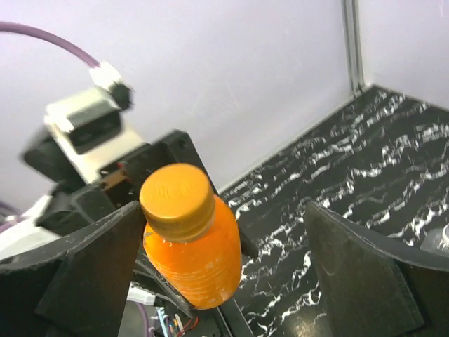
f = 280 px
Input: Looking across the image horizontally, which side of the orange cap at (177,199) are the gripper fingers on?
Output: Right
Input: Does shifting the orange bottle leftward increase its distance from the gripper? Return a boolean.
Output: True
